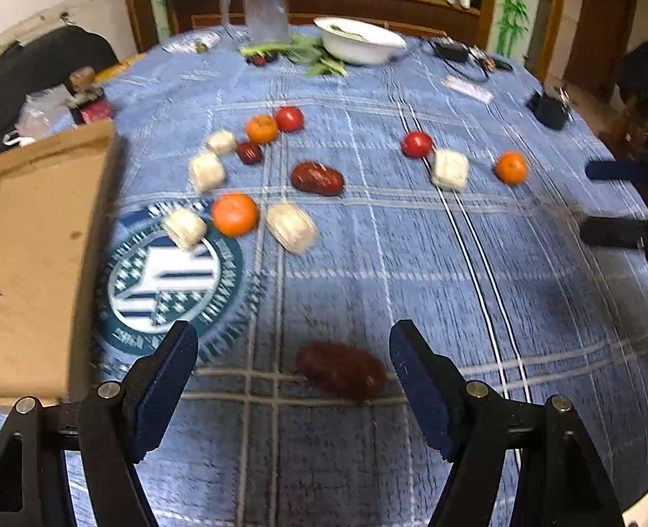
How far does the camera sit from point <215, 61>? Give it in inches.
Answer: 17.7 inches, roughly.
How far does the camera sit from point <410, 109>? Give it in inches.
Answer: 14.0 inches, roughly.
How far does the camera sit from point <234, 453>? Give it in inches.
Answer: 5.5 inches, roughly.
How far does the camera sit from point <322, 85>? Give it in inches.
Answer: 14.5 inches, roughly.
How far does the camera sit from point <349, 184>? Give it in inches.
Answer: 10.6 inches, roughly.
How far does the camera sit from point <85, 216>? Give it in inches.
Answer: 9.0 inches, roughly.
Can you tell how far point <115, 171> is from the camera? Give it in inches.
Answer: It's roughly 10.5 inches from the lens.
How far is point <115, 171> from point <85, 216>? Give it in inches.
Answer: Close to 2.6 inches.
